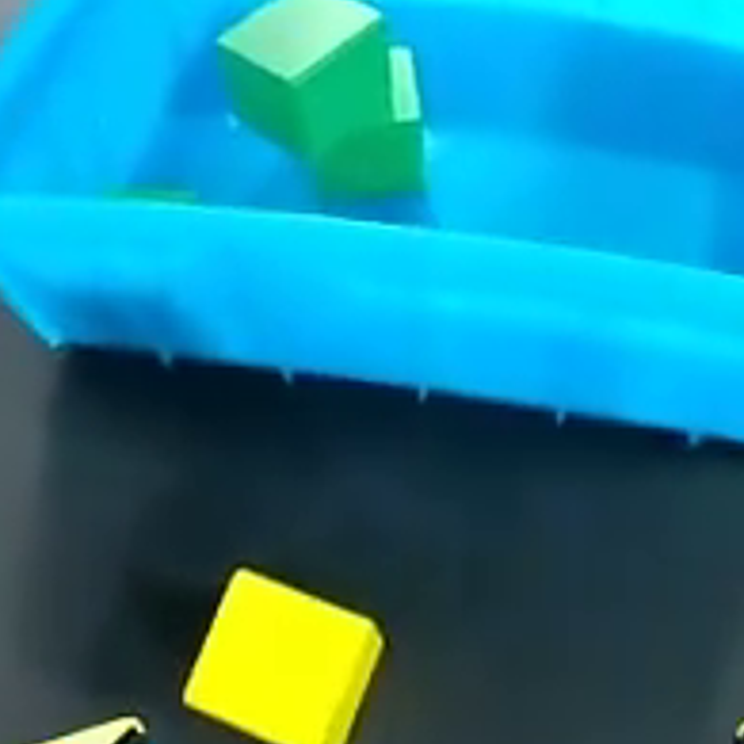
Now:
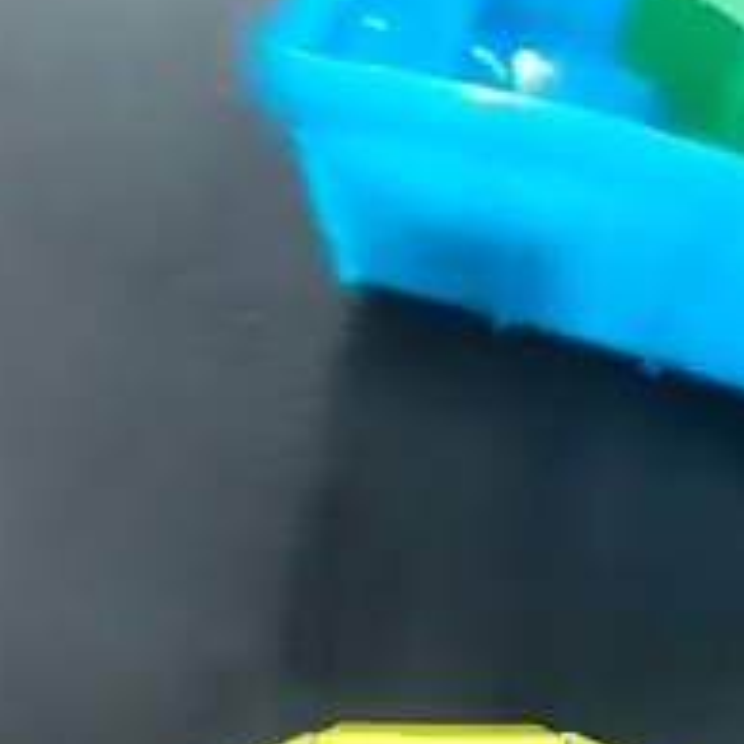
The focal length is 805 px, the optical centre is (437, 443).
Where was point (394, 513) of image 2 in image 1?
[102, 525]
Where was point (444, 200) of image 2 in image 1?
[74, 277]
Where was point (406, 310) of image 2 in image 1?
[99, 360]
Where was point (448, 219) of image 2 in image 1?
[86, 289]
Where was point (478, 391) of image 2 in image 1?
[162, 418]
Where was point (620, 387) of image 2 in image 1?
[276, 398]
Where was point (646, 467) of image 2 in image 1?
[299, 463]
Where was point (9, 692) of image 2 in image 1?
out of view
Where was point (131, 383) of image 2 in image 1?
out of view
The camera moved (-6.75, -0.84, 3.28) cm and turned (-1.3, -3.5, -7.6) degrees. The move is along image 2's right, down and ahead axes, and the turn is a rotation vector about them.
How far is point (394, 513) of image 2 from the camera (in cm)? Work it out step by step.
Match in image 1: (102, 525)
Lens distortion: too large to triangulate
Depth by eye: about 16.7 cm
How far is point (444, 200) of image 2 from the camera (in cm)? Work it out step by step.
Match in image 1: (74, 277)
Lens distortion: too large to triangulate
Depth by eye: about 13.8 cm
